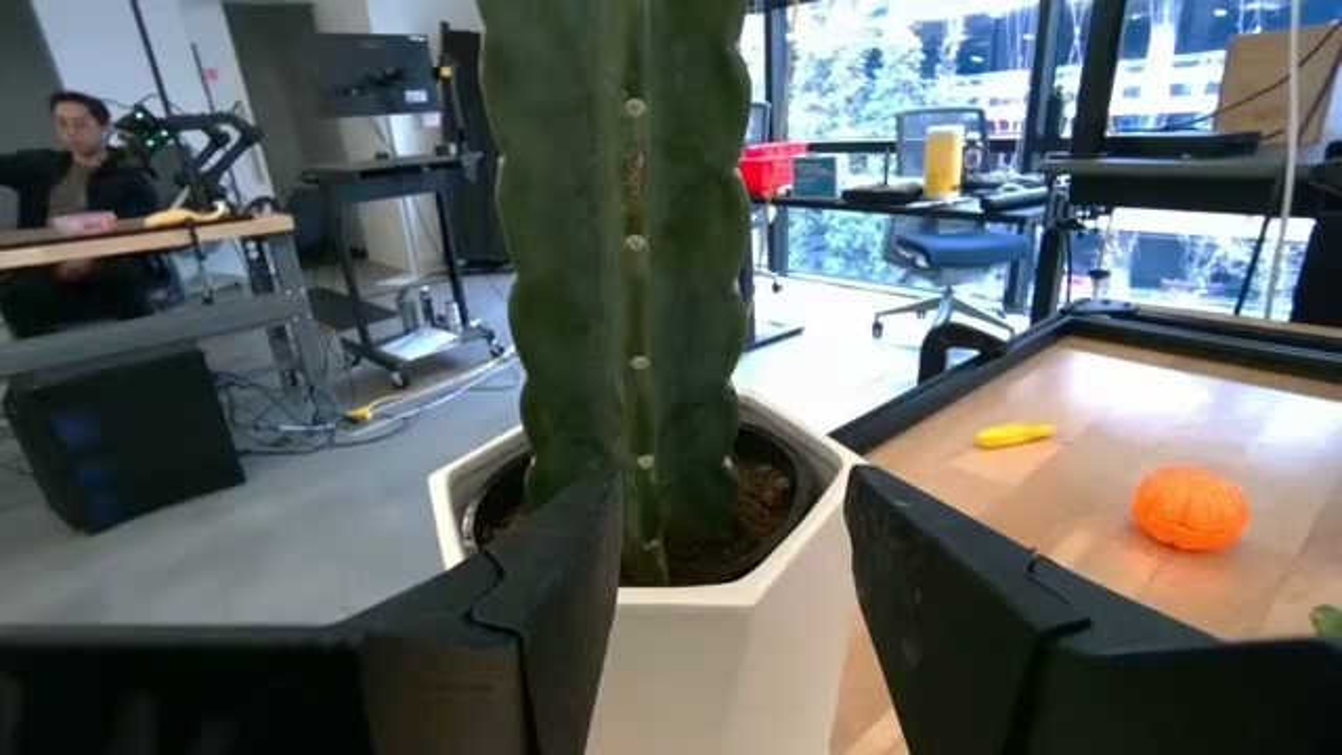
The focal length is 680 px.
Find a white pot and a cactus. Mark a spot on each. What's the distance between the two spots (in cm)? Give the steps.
White pot: at (724, 657), depth ≈ 16.6 cm
Cactus: at (613, 74), depth ≈ 15.8 cm
Offset in the image plane ≈ 14.1 cm
Depth offset = 16.6 - 15.8 = 0.8 cm
Total distance = √(offset in the image plane² + depth offset²) = √(14.1² + 0.8²) = 14.1 cm
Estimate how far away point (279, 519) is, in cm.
205.7
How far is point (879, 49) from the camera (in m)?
3.447
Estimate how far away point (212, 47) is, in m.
3.321
